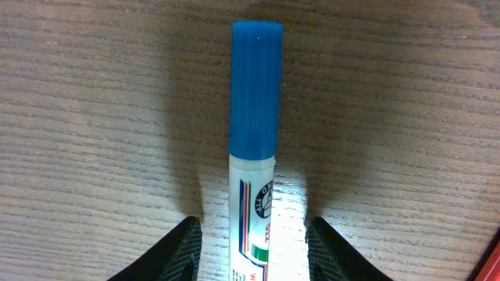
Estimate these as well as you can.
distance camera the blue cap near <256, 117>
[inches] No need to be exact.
I'd estimate 3 in.
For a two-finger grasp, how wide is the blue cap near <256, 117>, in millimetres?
14 mm, roughly.
